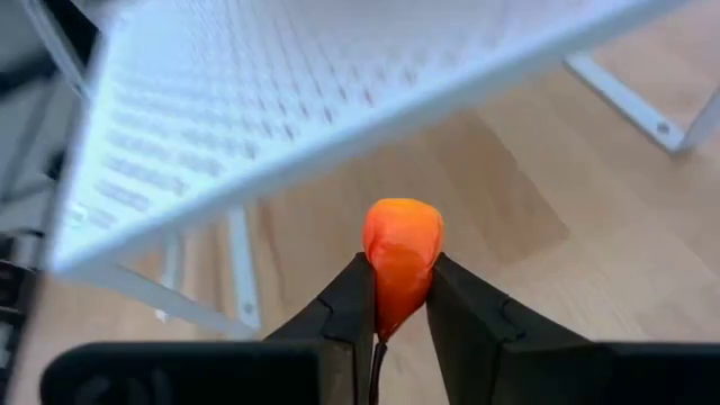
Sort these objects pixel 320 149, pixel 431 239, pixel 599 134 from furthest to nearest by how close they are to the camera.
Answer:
pixel 599 134, pixel 320 149, pixel 431 239

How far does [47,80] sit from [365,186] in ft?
2.05

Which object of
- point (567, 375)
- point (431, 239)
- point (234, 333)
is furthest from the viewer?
point (234, 333)

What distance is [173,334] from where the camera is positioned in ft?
0.88

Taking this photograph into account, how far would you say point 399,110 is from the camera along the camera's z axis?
132 millimetres

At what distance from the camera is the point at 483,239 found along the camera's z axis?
0.24 meters

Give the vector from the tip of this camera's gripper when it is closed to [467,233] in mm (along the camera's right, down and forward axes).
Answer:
(60, 1, 132)

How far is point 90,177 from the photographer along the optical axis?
0.556 ft

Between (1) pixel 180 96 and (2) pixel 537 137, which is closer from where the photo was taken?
(1) pixel 180 96

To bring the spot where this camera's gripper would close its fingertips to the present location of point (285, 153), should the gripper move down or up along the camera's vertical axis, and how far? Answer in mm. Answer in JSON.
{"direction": "up", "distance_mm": 38}

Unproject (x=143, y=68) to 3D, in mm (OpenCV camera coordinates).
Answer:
(-134, -84, 219)

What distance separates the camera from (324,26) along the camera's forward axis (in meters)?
0.18

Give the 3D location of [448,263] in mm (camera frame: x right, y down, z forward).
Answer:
(23, 15, 94)

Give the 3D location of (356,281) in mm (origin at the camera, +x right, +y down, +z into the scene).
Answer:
(-1, 17, 82)

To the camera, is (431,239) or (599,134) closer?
(431,239)

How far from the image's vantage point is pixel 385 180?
287 mm

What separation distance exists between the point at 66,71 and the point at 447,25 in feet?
1.94

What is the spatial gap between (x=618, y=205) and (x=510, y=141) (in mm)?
85

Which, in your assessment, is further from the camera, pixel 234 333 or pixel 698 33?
pixel 698 33

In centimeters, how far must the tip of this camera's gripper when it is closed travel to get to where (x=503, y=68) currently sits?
8.1

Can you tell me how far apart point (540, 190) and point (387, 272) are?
0.627ft

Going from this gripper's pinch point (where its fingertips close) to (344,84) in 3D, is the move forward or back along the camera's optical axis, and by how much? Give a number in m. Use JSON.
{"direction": "forward", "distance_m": 0.041}

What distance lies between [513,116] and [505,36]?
16.3 centimetres

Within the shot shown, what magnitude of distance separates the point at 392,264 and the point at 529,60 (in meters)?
0.09

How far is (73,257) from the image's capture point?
14.1 centimetres

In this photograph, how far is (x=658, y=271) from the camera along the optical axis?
195 millimetres

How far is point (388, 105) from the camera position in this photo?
136mm
